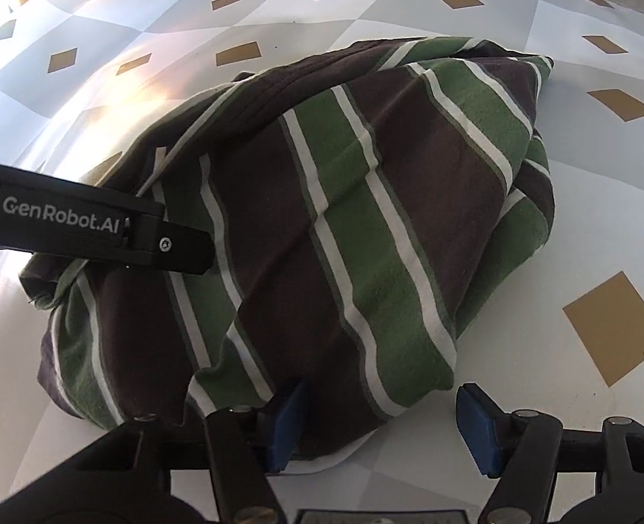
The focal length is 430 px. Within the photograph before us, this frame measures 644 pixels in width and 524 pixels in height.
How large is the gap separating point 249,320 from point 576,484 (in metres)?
0.143

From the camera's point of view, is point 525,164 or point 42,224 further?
point 525,164

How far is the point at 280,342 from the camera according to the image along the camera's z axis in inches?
6.27

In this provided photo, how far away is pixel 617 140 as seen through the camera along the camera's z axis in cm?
22.2

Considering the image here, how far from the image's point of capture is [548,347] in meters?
0.166

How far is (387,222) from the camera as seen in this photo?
0.529ft

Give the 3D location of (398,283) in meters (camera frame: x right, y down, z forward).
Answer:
(0.026, 0.007, 0.147)

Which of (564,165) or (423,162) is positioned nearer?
(423,162)

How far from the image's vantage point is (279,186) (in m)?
0.179

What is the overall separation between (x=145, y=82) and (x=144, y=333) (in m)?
0.332

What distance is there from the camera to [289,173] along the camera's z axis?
0.181m

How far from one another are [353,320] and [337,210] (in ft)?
0.151

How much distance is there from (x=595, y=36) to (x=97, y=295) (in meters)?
0.525

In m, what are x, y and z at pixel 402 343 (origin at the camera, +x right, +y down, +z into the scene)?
(0.027, 0.027, 0.141)

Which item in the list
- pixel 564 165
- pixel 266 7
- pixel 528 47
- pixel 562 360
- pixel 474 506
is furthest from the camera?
pixel 266 7

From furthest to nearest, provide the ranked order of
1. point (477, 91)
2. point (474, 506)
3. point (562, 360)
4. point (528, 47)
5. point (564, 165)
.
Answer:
point (528, 47) > point (564, 165) > point (477, 91) > point (562, 360) > point (474, 506)

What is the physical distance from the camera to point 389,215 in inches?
6.40

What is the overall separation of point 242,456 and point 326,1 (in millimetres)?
514

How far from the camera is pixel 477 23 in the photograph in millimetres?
378

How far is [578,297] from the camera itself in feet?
0.576

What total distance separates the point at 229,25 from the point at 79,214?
1.583 feet

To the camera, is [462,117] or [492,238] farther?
[462,117]

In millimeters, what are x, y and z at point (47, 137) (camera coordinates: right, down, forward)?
(-333, -151, 424)
